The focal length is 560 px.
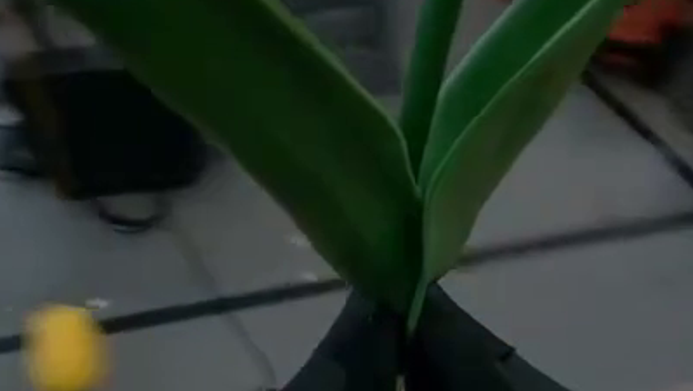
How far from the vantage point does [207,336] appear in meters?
1.731

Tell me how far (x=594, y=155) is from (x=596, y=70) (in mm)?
727

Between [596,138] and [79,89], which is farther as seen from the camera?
[596,138]

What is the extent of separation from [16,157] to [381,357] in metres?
2.920

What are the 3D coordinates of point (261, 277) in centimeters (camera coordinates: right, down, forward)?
(-28.8, 27.7, 189.8)

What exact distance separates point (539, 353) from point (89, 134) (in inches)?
67.73

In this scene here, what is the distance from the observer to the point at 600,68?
275.5cm

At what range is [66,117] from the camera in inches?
79.98

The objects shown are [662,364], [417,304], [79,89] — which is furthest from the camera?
[79,89]

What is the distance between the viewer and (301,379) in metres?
0.066

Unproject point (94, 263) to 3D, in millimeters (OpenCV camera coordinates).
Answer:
(-919, 248, 2043)

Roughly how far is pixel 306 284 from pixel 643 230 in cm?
115.1

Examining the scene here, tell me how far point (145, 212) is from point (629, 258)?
5.738ft

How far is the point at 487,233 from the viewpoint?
1956mm

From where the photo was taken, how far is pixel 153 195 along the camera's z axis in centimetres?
228.3

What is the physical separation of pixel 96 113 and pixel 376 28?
1.404 m

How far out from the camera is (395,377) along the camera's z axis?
2.66 inches

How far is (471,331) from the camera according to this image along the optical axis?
0.264ft

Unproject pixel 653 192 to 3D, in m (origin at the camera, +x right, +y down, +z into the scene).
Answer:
(1.119, -0.012, 2.030)

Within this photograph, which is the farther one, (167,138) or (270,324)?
(167,138)

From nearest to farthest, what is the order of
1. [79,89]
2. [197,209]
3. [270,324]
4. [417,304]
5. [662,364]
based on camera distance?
[417,304]
[662,364]
[270,324]
[79,89]
[197,209]

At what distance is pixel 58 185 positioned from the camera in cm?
223.5
